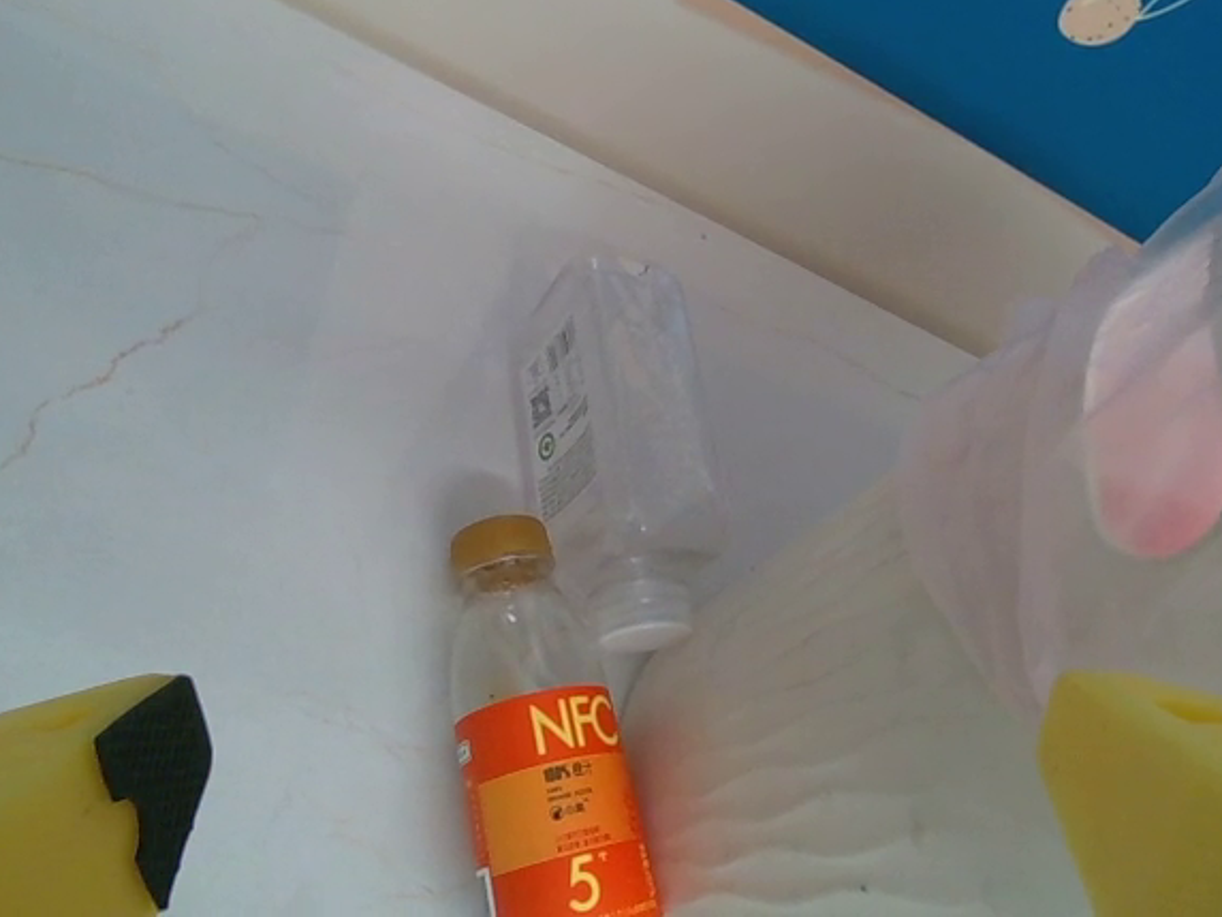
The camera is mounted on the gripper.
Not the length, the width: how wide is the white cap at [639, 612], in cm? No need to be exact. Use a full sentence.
The physical width of the white cap at [639, 612] comes out to 4 centimetres.
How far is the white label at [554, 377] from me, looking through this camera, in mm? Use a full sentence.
Seen from the camera, the white label at [554, 377] lies at a depth of 376 millimetres.
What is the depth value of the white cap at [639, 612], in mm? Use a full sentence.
The white cap at [639, 612] is at a depth of 325 millimetres.
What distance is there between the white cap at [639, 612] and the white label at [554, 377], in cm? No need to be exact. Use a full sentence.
distance from the white cap at [639, 612] to the white label at [554, 377] is roughly 11 centimetres
